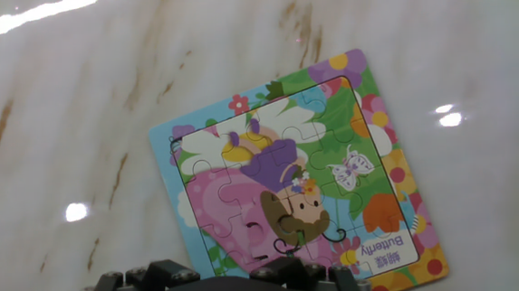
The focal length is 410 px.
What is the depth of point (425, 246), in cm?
24.7
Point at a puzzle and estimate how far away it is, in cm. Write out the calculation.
Location: (286, 172)
Edge pixels: (187, 244), (405, 160)
Size in the image = sqrt((405 - 187)^2 + (244 - 160)^2) = 234 px
True size ≈ 14.6 cm
Distance from the camera = focal length * true size / size in the image = 410 * 14.6 / 234 = 25.6 cm
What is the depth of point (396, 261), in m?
0.249
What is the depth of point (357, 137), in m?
0.254
